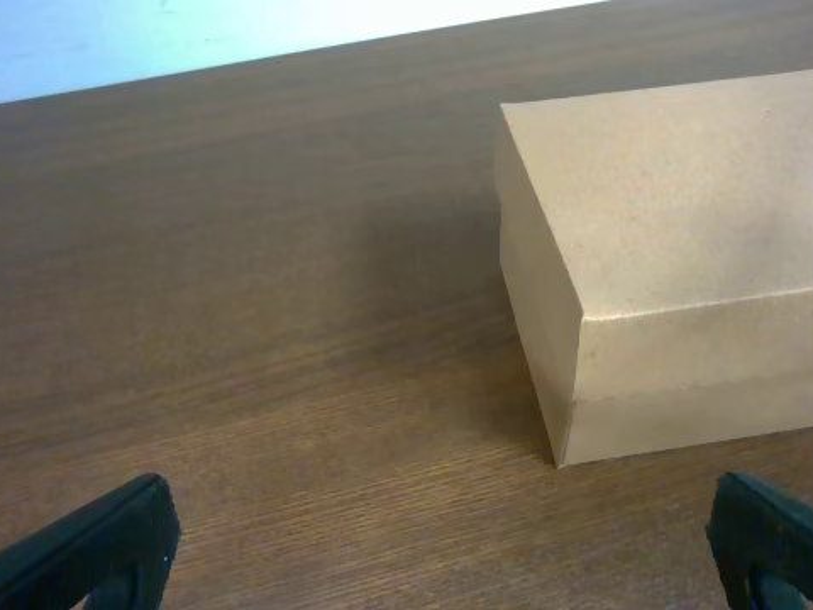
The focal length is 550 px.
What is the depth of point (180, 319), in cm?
31.0
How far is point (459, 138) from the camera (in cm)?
42.2
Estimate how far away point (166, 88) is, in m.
0.508
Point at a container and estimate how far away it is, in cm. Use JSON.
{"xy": [737, 256], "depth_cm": 17.4}
